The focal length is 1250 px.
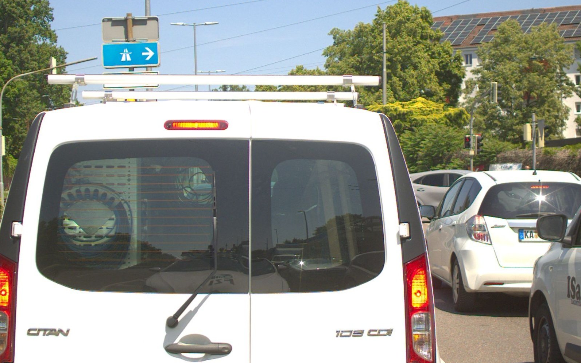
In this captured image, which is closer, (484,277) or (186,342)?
(186,342)

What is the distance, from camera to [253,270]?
4359 mm

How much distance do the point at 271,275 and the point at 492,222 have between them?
8.75 meters

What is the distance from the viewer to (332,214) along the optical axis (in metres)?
4.78

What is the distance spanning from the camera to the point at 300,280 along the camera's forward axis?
14.4 feet

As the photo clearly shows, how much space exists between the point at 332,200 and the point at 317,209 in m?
0.48

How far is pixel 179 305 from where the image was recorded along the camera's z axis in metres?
4.42

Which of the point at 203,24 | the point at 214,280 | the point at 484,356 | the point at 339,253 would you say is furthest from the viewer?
the point at 203,24

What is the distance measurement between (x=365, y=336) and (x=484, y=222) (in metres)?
8.65

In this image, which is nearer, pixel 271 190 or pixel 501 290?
pixel 271 190

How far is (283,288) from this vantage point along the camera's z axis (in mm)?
4392

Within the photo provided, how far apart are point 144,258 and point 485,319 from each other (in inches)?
346

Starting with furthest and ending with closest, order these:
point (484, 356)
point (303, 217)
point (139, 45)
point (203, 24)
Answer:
point (203, 24)
point (139, 45)
point (484, 356)
point (303, 217)

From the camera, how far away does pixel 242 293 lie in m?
4.40

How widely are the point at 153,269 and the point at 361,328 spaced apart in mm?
1037

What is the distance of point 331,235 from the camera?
4909 millimetres

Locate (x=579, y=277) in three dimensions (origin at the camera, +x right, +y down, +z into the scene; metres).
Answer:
(1.86, 0.62, 8.07)

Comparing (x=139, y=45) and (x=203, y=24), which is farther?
(x=203, y=24)

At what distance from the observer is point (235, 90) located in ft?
15.2

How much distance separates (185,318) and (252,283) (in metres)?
0.27

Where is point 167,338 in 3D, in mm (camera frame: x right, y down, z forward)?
(-431, 547, 4371)

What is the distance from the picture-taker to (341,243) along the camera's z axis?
185 inches

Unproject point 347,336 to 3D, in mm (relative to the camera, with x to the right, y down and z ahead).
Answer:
(202, 547, 4436)
